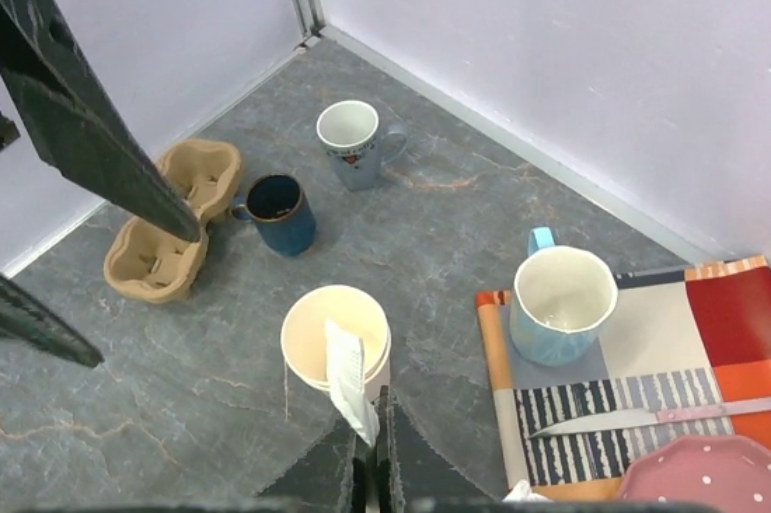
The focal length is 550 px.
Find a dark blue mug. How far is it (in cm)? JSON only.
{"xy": [275, 203], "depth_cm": 61.1}
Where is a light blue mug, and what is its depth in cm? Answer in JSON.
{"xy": [564, 286], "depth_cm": 50.5}
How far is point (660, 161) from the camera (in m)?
0.558
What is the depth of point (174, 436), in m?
0.564
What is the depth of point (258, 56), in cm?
83.2
